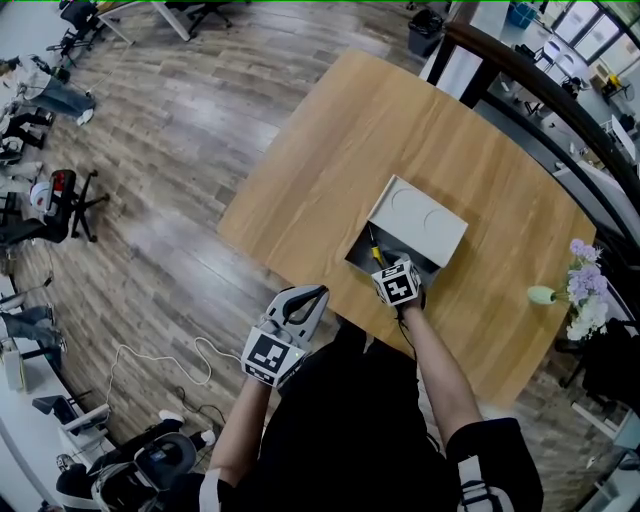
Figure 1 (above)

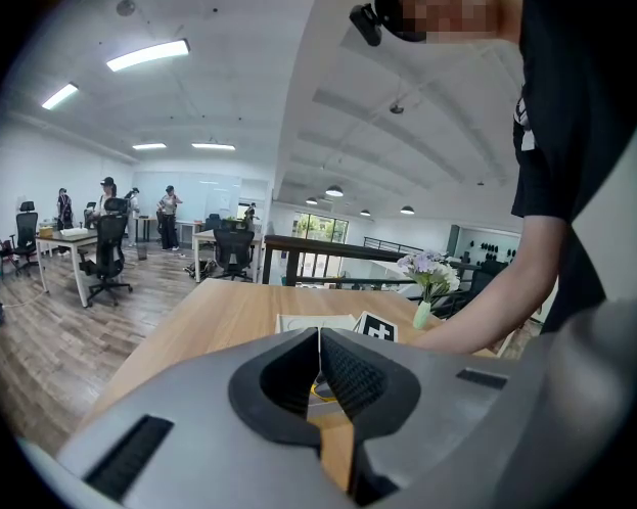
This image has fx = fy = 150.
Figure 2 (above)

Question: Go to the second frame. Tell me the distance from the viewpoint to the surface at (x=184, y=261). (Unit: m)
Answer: 2.86 m

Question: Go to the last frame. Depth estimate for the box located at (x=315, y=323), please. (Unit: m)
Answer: 0.44 m

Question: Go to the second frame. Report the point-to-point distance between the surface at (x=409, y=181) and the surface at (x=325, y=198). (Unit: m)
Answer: 3.39 m

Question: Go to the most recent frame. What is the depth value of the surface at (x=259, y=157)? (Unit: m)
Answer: 4.37 m

